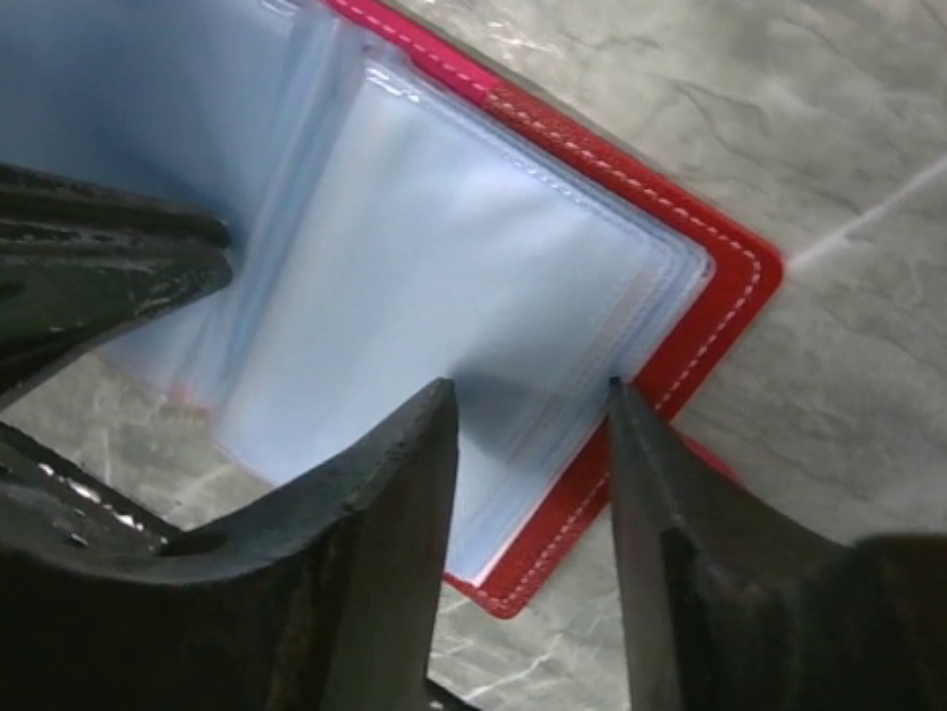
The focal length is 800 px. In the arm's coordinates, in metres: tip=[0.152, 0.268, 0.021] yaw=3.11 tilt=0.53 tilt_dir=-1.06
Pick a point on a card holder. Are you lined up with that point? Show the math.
Card holder: at (414, 243)
Spot straight below the gripper: (538, 385)
Gap right in the image ≈ -0.023 m
Gap up in the image ≈ 0.027 m
Image right, in the arm's axes = (cos(yaw), sin(yaw)) = (cos(3.11), sin(3.11)) = (-1.000, 0.032)
Image up, in the arm's axes = (-sin(yaw), cos(yaw)) = (-0.032, -1.000)
Move = gap right × image right + gap up × image up = -0.023 × (-1.000, 0.032) + 0.027 × (-0.032, -1.000) = (0.022, -0.028) m
Target = tip + move = (0.152, 0.268) + (0.022, -0.028) = (0.174, 0.240) m
Distance to move = √(0.022² + (-0.028)²) = 0.036 m
Lined up (within 0.02 m)? 0.036 ≥ 0.02, so no
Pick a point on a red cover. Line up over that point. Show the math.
Red cover: at (750, 267)
Spot straight below the gripper: (538, 385)
Gap right in the image ≈ 0.037 m
Gap up in the image ≈ 0.027 m
Image right, in the arm's axes = (cos(yaw), sin(yaw)) = (cos(3.11), sin(3.11)) = (-1.000, 0.032)
Image up, in the arm's axes = (-sin(yaw), cos(yaw)) = (-0.032, -1.000)
Move = gap right × image right + gap up × image up = 0.037 × (-1.000, 0.032) + 0.027 × (-0.032, -1.000) = (-0.038, -0.026) m
Target = tip + move = (0.152, 0.268) + (-0.038, -0.026) = (0.114, 0.242) m
Distance to move = √((-0.038)² + (-0.026)²) = 0.046 m
Lined up before the move (within 0.02 m)? 0.046 ≥ 0.02, so no
